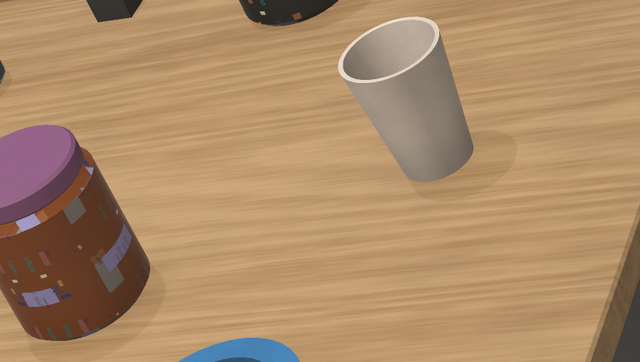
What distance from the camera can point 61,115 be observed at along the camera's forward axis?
72.90 inches

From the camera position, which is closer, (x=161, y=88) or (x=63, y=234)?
(x=63, y=234)

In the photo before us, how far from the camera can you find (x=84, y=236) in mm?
1579

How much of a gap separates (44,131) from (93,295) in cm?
10.5

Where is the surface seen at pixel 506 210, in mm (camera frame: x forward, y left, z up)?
(1545, -109, -17)

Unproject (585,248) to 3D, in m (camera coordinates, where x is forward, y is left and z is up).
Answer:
(1.485, -0.149, -0.038)

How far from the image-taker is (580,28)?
65.88 inches

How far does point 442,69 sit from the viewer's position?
1566 mm

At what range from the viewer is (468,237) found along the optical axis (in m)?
1.538

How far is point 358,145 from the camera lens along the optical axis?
1.665 meters

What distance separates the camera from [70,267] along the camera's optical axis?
1.581 metres

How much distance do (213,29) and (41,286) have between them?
0.339m

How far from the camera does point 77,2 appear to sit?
1.983m

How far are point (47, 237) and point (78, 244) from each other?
2.1 centimetres

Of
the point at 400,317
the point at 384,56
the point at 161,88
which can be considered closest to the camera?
the point at 400,317

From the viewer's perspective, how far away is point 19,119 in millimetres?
1871

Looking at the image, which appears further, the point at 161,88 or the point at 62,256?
the point at 161,88

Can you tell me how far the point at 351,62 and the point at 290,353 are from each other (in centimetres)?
20.9

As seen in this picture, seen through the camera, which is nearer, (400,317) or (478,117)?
(400,317)

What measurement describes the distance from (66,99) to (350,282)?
1.291 ft

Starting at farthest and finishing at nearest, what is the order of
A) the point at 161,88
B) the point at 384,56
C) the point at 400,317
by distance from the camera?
the point at 161,88 → the point at 384,56 → the point at 400,317

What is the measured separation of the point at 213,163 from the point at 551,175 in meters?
0.262

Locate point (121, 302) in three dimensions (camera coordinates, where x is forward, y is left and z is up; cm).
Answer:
(160.6, 12.1, -7.4)
